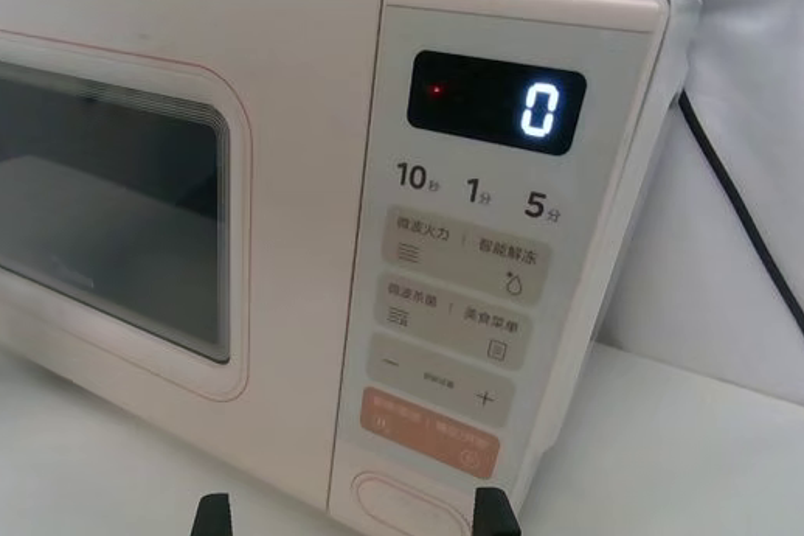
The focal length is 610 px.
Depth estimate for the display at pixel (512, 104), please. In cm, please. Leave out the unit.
18.3
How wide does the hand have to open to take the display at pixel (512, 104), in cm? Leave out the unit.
2.3
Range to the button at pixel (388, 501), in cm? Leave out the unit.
27.6
